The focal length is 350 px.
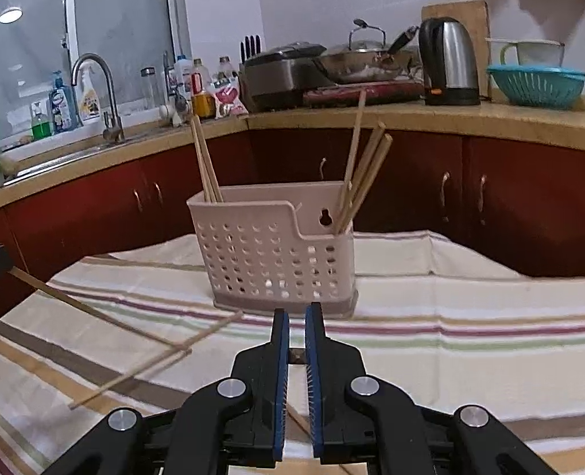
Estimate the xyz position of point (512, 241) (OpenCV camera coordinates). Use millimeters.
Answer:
(426, 10, 586)

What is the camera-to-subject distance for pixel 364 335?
0.36 m

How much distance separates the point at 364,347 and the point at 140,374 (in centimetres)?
24.1

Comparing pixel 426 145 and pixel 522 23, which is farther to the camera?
pixel 522 23

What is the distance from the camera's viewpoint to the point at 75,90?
118.1cm

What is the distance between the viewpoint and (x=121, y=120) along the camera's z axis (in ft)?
4.32

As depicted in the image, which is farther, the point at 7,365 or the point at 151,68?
the point at 151,68

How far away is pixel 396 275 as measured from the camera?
44.7 centimetres

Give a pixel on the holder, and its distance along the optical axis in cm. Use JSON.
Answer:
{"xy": [273, 247], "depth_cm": 37.6}

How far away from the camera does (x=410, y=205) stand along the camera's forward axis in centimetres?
74.3

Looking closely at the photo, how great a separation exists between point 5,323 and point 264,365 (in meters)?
0.62

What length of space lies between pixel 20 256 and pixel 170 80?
0.97m

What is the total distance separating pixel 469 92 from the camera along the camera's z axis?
0.71 m

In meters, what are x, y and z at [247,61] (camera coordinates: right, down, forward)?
(-0.164, -0.633, 1.151)

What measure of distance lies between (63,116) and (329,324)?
134.7cm

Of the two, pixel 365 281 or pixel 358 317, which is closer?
pixel 358 317

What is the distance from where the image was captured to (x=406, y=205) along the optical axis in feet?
2.46

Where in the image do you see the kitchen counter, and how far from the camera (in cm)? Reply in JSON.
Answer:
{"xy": [523, 121], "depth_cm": 48.1}

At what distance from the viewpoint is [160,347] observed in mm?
380
